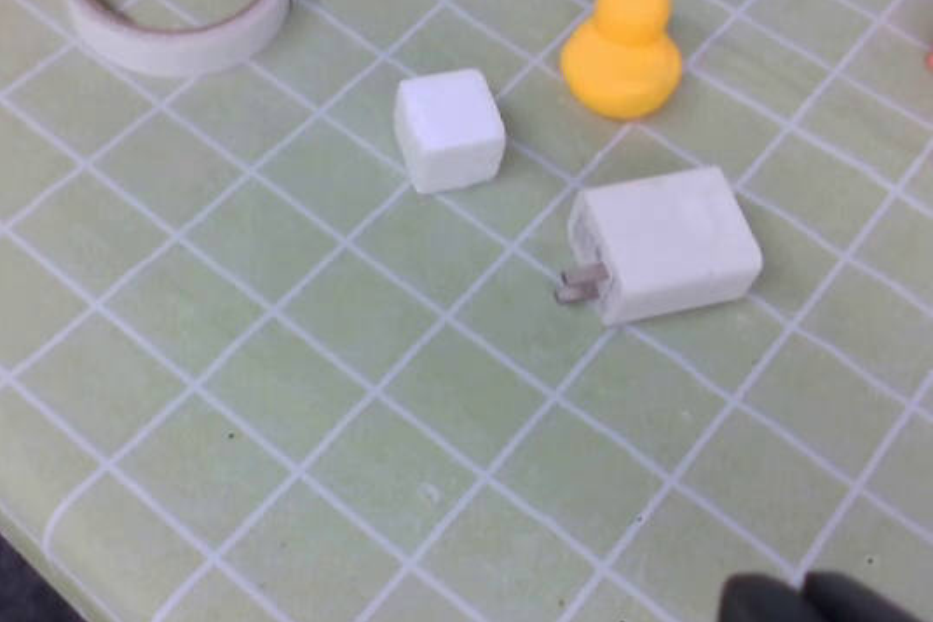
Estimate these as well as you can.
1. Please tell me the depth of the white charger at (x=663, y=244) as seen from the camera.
37.0 cm.
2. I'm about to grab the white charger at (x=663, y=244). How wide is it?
5.9 cm.
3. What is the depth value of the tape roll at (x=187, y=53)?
42.2 cm.
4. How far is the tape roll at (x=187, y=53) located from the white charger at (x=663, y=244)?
20.0 cm.
